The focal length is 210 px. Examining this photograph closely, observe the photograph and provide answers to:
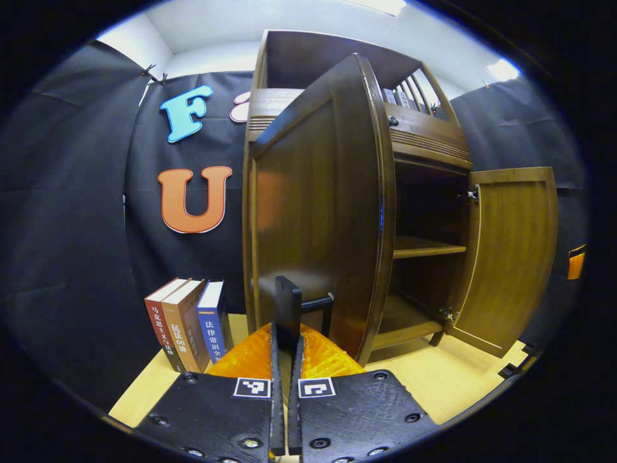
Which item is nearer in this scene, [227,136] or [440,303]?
[440,303]

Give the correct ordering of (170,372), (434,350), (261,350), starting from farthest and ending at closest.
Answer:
(434,350)
(170,372)
(261,350)

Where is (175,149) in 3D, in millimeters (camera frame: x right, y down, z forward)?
(-571, -415, 692)

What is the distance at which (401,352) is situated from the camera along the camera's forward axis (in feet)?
1.643

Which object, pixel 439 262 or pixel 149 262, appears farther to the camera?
pixel 149 262

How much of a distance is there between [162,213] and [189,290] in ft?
1.714

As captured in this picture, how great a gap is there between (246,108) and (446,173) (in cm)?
86.0

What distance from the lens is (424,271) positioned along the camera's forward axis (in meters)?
0.655

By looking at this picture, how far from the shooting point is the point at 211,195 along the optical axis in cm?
75.9

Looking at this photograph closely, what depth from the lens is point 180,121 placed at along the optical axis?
0.679 metres

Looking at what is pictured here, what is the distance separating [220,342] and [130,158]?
0.926 metres

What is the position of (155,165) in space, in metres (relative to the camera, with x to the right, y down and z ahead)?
(-0.655, -0.333, 0.666)

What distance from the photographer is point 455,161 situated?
39.4cm

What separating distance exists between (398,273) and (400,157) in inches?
24.62

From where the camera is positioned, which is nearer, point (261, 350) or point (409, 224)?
point (261, 350)

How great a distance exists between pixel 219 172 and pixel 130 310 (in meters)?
0.783

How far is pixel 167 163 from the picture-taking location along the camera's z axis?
2.255 ft

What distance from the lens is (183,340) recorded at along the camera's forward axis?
324mm

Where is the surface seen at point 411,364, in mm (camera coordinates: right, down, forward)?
(319, 439, 427)

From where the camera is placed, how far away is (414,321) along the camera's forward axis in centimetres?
56.0

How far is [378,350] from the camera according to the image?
0.530 metres

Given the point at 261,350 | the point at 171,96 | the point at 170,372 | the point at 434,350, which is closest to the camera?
the point at 261,350

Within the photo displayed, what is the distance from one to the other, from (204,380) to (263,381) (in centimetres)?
2.4
